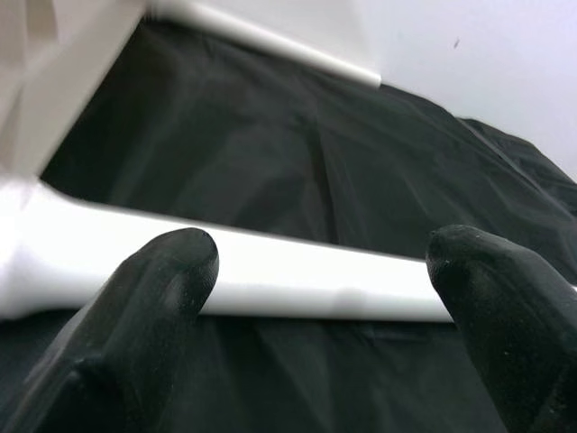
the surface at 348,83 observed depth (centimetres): 56
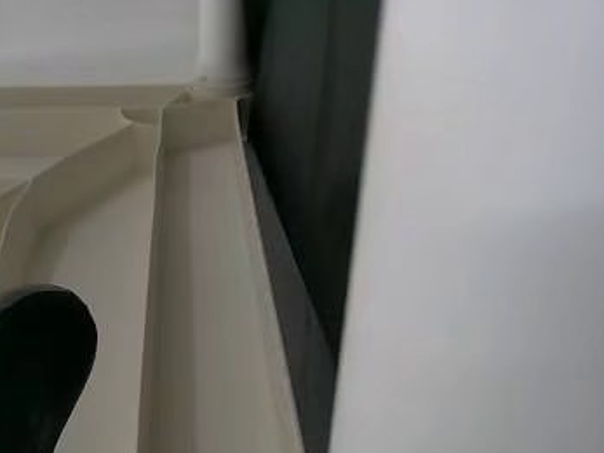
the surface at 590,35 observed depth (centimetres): 7
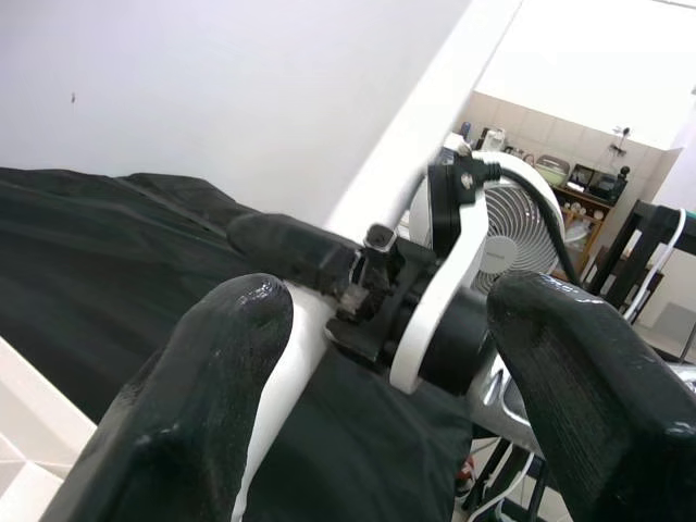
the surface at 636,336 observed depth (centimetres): 7
